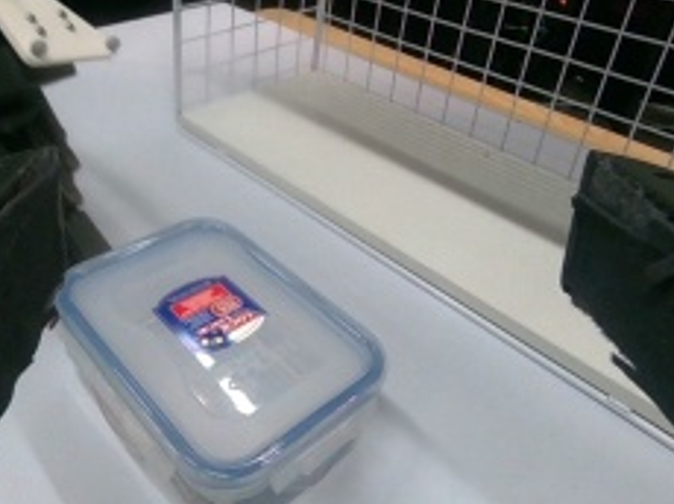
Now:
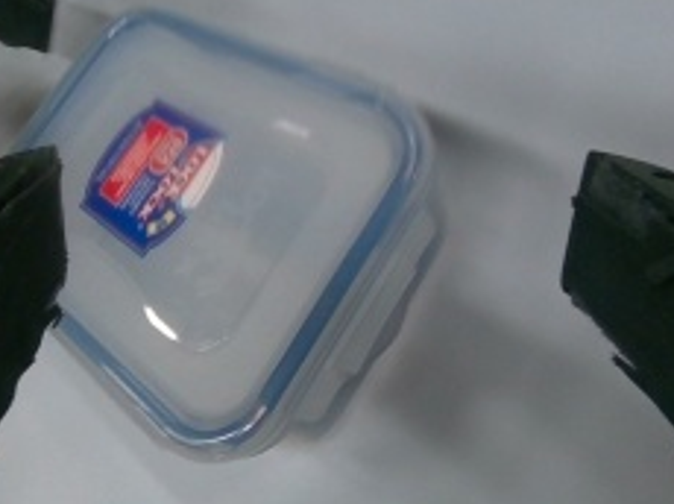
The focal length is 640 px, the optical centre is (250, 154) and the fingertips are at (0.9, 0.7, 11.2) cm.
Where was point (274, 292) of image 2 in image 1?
[277, 404]
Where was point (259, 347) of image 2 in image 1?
[260, 430]
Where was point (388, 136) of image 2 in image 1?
[362, 357]
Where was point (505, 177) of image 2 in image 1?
[395, 431]
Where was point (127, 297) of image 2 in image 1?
[172, 370]
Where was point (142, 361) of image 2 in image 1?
[174, 410]
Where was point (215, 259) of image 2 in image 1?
[244, 374]
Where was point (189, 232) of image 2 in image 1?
[230, 353]
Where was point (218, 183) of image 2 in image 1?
[256, 335]
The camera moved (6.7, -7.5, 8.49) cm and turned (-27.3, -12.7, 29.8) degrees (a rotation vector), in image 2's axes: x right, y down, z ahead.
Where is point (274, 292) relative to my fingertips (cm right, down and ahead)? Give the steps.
Same point in image 1: (277, 404)
Lens distortion: small
Corrected for the turn = (277, 404) rotated by (27.3, 12.7, -29.8) degrees = (457, 20)
Shift in y = 20 - 292 = -272 px
Pixels from centre = 20 - 154 = -134 px
Depth = (focal length * move down - pixels from centre * move ahead) / shift = (640 * (-7.5) - (-134) * 8.49) / (-272) = (-4800 - (-1137.66)) / (-272) = -3662.34 / (-272) = 13.5 cm
Right of the camera = (x - centre x) * depth / focal length = (274 - 250) * 13.5 / 640 = 0.5 cm
Down from the camera = (y - centre y) * depth / focal length = (292 - 154) * 13.5 / 640 = 2.9 cm
Offset = (right, down, depth) - fingertips = (0.5, 2.9, 13.5) - (0.9, 0.7, 11.2) = (-0.4, 2.2, 2.3) cm
Would the fingertips close on that exact spot? no
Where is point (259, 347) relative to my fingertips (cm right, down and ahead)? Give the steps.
Same point in image 1: (260, 430)
Lens distortion: small
Corrected for the turn = (260, 430) rotated by (27.3, 12.7, -29.8) degrees = (451, 50)
Shift in y = 50 - 347 = -297 px
Pixels from centre = 50 - 154 = -104 px
Depth = (focal length * move down - pixels from centre * move ahead) / shift = (640 * (-7.5) - (-104) * 8.49) / (-297) = (-4800 - (-882.96)) / (-297) = -3917.04 / (-297) = 13.2 cm
Right of the camera = (x - centre x) * depth / focal length = (259 - 250) * 13.2 / 640 = 0.2 cm
Down from the camera = (y - centre y) * depth / focal length = (347 - 154) * 13.2 / 640 = 4.0 cm
Offset = (right, down, depth) - fingertips = (0.2, 4.0, 13.2) - (0.9, 0.7, 11.2) = (-0.7, 3.3, 2.0) cm
Would the fingertips close on that exact spot? no
